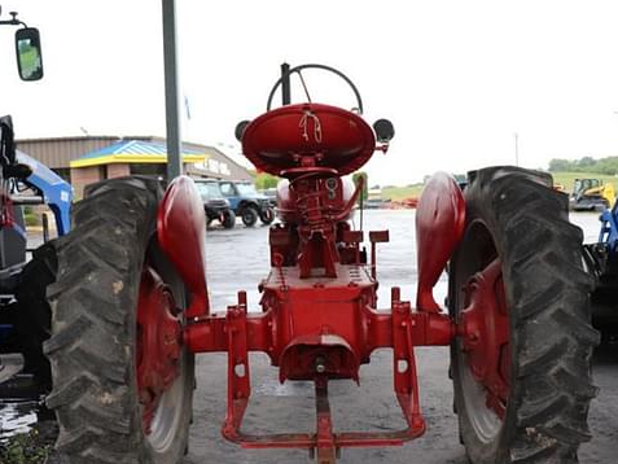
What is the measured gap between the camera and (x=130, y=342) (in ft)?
8.88

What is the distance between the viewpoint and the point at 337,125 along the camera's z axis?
344cm

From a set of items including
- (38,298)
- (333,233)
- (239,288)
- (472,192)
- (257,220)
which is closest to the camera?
(472,192)

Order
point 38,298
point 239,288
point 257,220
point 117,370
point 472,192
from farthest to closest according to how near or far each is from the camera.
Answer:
1. point 257,220
2. point 239,288
3. point 38,298
4. point 472,192
5. point 117,370

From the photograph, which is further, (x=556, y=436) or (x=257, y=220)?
(x=257, y=220)

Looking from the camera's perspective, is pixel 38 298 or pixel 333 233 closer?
pixel 333 233

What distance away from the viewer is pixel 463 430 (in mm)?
3481

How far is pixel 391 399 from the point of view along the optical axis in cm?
492

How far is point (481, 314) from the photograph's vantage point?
318 centimetres

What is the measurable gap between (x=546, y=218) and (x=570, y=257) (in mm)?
180

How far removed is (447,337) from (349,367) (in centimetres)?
54

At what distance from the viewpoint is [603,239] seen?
5871mm

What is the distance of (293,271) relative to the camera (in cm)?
390

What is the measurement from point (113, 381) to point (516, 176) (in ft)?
5.89

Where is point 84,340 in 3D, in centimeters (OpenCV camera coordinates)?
(-83, 40, 266)

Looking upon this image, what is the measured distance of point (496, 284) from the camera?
3184mm

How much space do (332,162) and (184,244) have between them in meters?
1.15

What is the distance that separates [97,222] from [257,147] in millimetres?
984

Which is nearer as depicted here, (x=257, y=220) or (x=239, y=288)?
(x=239, y=288)

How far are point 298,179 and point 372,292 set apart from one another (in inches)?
25.7

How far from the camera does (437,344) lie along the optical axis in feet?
10.6

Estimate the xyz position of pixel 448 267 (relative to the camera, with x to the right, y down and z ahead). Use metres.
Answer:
(0.76, 0.19, 3.85)

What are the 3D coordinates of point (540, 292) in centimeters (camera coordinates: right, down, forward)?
(88, 23, 269)
